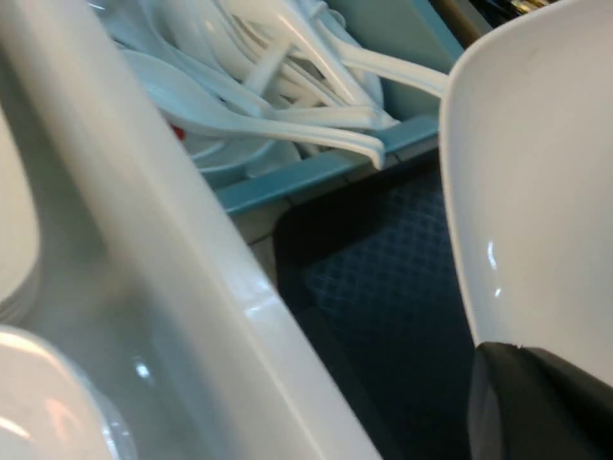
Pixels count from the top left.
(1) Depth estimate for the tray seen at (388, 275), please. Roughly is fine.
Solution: 386 mm
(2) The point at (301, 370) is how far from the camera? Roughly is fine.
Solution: 207 mm
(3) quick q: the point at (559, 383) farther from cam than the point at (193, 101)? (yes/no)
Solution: no
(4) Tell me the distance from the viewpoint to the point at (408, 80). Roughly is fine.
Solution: 345 mm
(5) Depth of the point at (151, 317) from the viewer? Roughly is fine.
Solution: 314 mm
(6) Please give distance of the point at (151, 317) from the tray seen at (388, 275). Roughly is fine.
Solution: 159 mm
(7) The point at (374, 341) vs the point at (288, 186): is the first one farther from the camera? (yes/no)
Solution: yes
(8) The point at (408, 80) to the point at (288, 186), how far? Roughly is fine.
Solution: 106 mm
